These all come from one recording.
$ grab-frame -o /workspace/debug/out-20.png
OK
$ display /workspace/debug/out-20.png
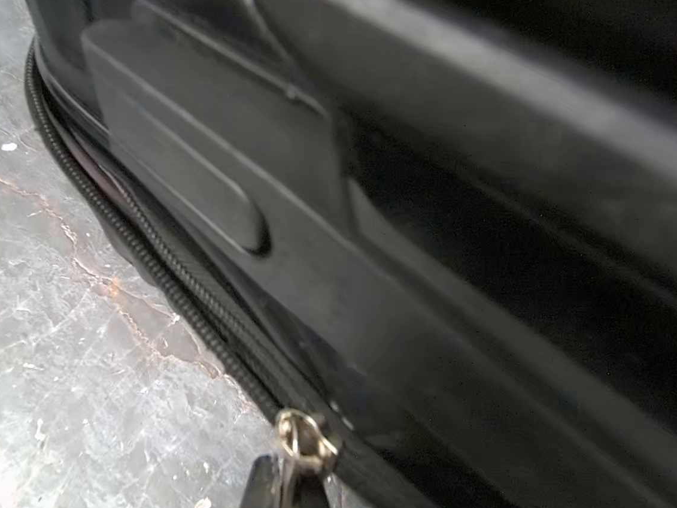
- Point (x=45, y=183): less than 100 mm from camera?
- no
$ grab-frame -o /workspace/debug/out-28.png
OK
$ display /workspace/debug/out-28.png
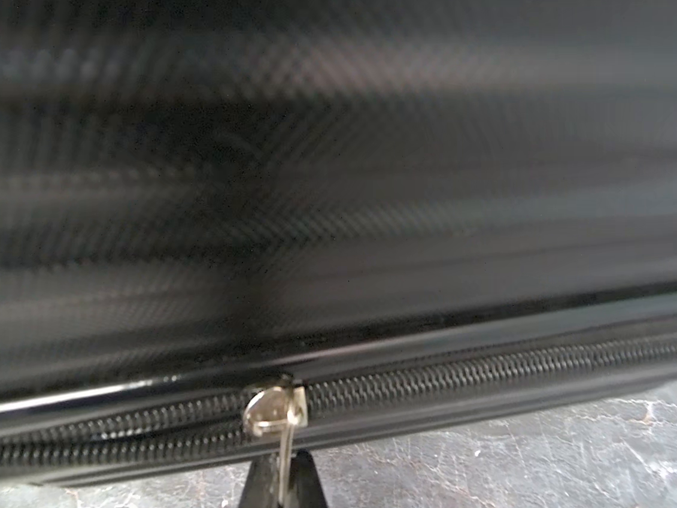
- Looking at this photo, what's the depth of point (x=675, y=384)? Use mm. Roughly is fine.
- That's 261 mm.
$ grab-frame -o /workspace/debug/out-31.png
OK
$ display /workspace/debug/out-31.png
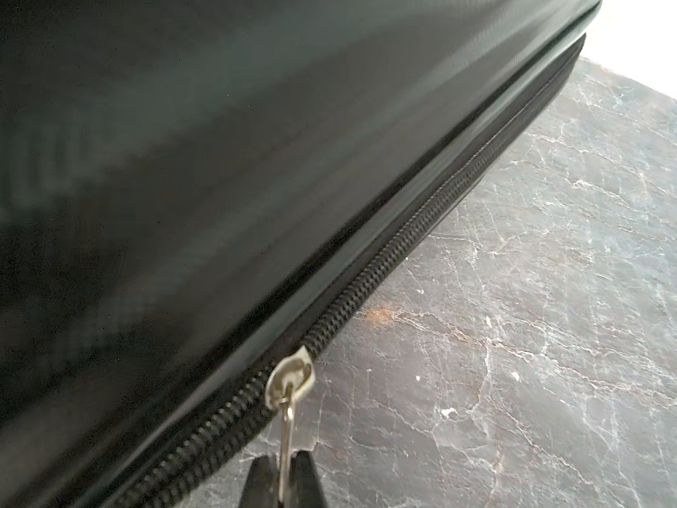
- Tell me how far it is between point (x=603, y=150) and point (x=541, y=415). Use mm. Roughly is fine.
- 247 mm
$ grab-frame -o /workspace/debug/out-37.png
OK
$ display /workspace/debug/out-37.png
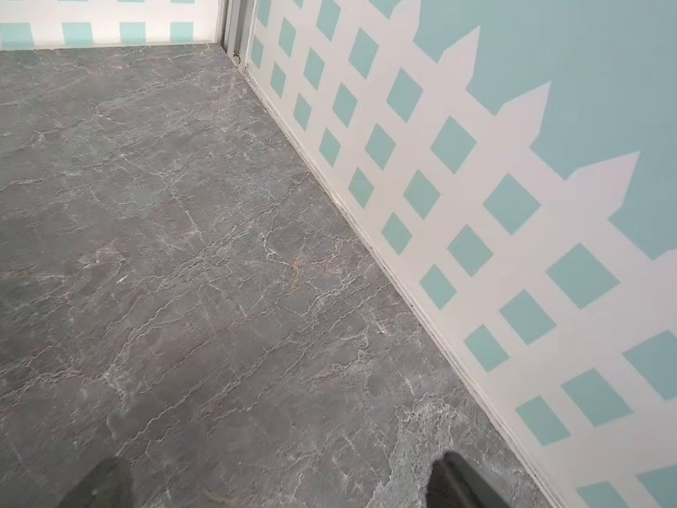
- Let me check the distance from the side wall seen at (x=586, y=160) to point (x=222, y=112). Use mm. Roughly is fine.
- My estimate is 319 mm.
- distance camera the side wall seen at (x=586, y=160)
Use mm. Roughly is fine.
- I'd say 264 mm.
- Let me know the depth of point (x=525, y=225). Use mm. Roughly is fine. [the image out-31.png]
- It's 302 mm away.
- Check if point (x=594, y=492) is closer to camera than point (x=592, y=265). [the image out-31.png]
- yes
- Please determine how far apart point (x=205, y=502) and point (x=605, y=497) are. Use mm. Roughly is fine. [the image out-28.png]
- About 189 mm, straight-line.
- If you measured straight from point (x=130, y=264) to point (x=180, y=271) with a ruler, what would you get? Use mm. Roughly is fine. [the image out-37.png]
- Roughly 35 mm in a straight line.
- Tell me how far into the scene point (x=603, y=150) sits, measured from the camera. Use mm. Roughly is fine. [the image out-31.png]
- Roughly 377 mm.
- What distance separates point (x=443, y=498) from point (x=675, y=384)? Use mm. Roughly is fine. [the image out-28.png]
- Estimated: 164 mm.
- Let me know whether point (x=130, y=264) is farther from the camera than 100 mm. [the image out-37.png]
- yes
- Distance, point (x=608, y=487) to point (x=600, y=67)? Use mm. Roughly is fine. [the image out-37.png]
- Best guess: 253 mm.
